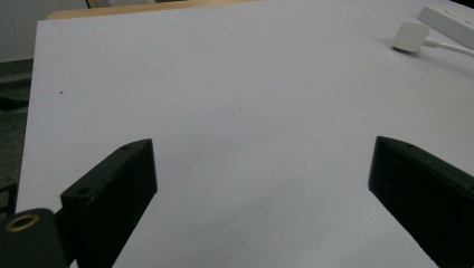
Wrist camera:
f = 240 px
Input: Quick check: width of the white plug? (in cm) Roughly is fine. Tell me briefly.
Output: roughly 4 centimeters
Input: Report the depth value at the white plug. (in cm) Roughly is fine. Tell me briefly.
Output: 33 centimeters or so.
